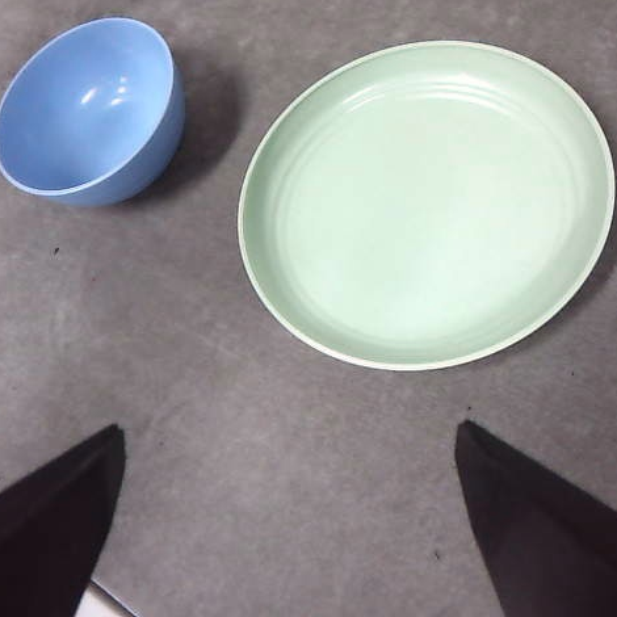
Input: In the frame, is the green plate near <427, 202> to the right or to the left of the blue bowl near <88, 124>?
A) right
B) left
Output: A)
Input: Does moving the gripper forward 70 centimeters result in the fingertips passing the blue bowl near <88, 124>?
A) Yes
B) No
Output: A)
